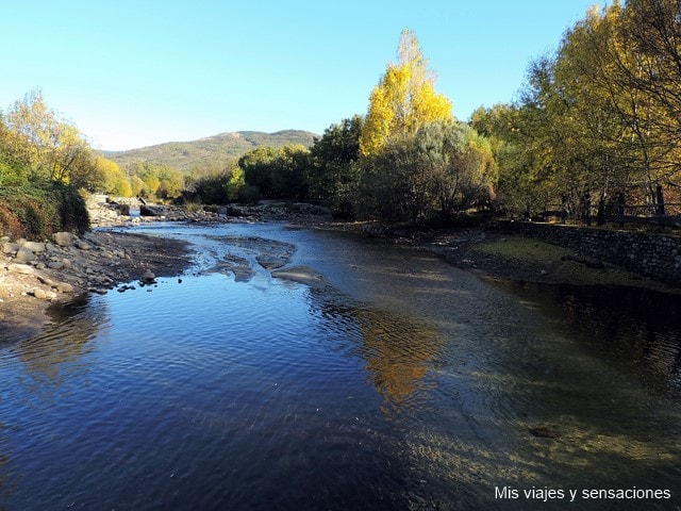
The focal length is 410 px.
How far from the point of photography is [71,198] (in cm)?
2686

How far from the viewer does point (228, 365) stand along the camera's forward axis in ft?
36.7

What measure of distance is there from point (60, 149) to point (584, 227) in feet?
201

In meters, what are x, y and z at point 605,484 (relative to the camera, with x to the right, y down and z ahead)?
(4.27, 3.69, 6.62)

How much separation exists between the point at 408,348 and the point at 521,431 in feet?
16.2

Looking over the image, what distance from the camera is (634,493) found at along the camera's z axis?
6449 mm

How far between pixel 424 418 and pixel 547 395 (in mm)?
3302

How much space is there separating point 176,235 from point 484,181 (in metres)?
32.5

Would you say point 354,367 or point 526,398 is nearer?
point 526,398

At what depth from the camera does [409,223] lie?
45750 millimetres

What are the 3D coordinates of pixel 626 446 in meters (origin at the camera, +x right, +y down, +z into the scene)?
(5.33, 3.56, 7.68)

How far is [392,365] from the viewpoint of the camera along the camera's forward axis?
37.7 ft

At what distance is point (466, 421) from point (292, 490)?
13.2 feet

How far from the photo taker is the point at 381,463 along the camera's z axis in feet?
23.3

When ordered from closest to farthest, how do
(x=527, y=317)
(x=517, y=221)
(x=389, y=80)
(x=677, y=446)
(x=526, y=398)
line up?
(x=677, y=446)
(x=526, y=398)
(x=527, y=317)
(x=517, y=221)
(x=389, y=80)

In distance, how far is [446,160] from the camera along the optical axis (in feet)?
134

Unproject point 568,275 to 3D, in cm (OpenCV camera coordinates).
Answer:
(1277, 110, 2303)

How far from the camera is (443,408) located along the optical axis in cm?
908

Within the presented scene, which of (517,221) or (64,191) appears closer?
(64,191)

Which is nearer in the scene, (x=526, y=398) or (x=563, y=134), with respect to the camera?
(x=526, y=398)

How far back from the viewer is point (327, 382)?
1031 cm

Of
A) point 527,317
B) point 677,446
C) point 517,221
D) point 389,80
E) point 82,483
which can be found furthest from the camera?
point 389,80

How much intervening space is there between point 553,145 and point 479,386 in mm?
23792
